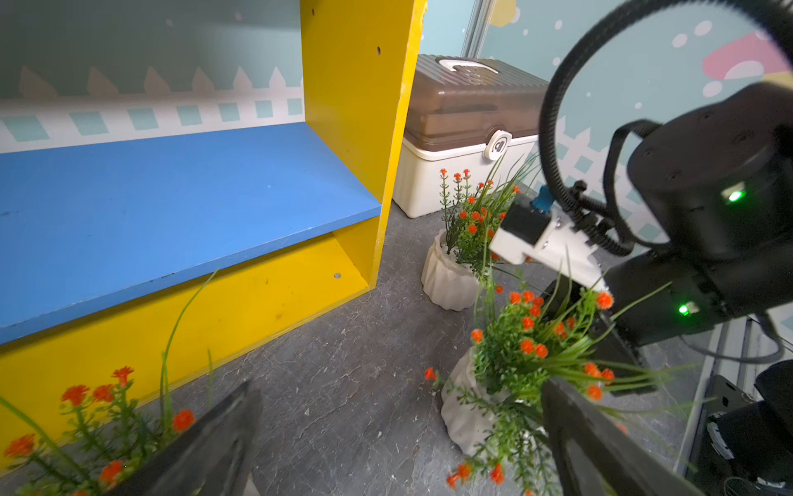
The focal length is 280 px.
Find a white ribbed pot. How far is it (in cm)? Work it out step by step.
Pixel: (450, 283)
Edges: (428, 251), (465, 308)
Apparent size = √((465 - 428)² + (308 - 251)²) = 68 px
True size ≈ 9.3 cm
Depth = focal length · true size / apparent size = 280 · 9.3 / 68 = 38.3 cm
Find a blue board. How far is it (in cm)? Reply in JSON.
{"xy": [125, 218], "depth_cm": 22.3}
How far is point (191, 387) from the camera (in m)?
0.27
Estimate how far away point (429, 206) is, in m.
0.51
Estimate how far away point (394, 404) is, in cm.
29.8
